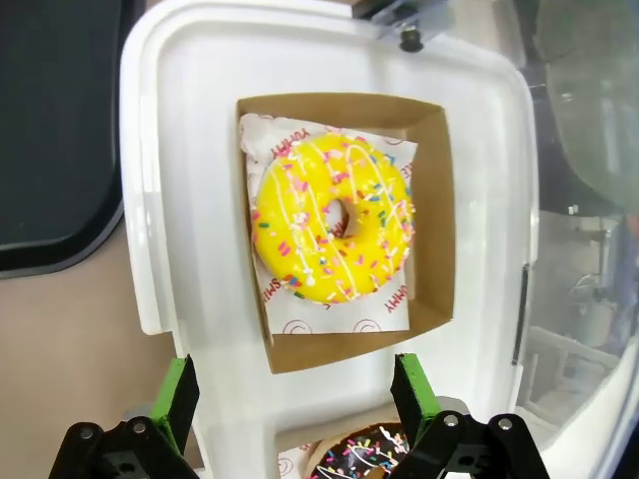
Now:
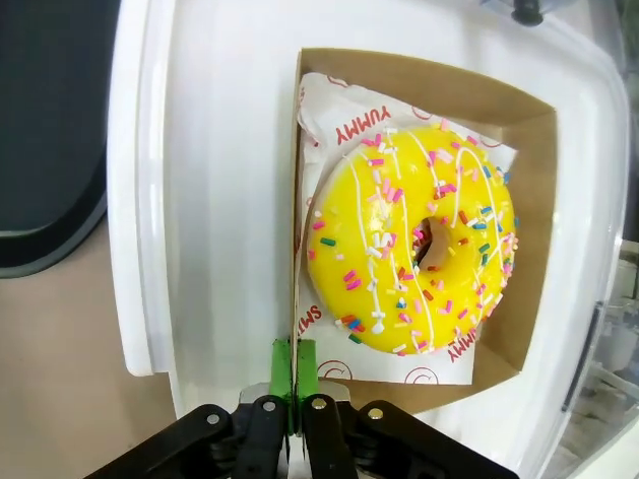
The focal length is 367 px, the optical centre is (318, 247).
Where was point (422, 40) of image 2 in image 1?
[336, 75]
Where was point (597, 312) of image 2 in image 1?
[526, 272]
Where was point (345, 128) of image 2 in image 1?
[277, 147]
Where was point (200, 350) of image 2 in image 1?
[194, 319]
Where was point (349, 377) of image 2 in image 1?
[310, 331]
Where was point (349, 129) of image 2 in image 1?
[281, 148]
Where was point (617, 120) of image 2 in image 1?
[521, 109]
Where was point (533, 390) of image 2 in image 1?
[481, 347]
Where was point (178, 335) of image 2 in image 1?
[177, 308]
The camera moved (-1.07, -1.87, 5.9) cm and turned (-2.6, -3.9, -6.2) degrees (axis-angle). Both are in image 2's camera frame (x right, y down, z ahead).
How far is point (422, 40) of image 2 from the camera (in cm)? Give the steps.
In image 1: (336, 75)
Lens distortion: too large to triangulate
Depth ≈ 14.7 cm
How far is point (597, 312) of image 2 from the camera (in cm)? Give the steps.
In image 1: (526, 272)
Lens distortion: too large to triangulate
Depth ≈ 21.7 cm
